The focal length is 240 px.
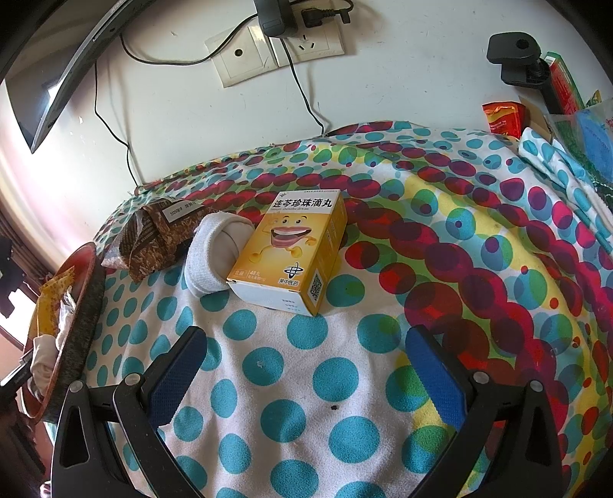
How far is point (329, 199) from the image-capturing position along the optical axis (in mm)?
154

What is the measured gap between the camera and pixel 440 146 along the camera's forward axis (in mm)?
220

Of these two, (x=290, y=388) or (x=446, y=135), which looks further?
(x=446, y=135)

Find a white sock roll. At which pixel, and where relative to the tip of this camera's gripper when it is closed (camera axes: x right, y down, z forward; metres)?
(208, 256), offset (-0.060, -0.039, 0.005)

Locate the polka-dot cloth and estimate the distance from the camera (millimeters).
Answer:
[421, 248], 145 millimeters

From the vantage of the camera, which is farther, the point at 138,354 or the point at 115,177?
the point at 115,177

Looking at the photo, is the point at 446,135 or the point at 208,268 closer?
the point at 208,268

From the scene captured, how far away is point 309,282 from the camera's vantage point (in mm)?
124

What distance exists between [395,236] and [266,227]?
0.293 ft

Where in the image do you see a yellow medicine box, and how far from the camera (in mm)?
(291, 253), 132 mm

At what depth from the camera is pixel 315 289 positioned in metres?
0.131

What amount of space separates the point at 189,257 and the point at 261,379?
0.292 ft

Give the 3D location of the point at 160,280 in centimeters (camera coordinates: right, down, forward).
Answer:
(-14.1, 1.9, 19.8)

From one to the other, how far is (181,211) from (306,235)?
0.444 feet

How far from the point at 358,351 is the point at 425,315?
0.042 meters

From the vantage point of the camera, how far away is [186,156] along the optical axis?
353 millimetres

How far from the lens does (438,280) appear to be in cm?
12.6

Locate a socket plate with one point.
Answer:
[275, 50]

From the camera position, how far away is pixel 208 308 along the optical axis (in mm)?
159

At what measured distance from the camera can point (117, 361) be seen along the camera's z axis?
0.494ft

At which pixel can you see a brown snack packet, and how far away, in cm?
[157,237], 17.4 cm

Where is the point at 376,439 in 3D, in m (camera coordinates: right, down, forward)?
(0.033, 0.083, 0.083)

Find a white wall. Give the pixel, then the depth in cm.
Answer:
(402, 76), 21.1 cm
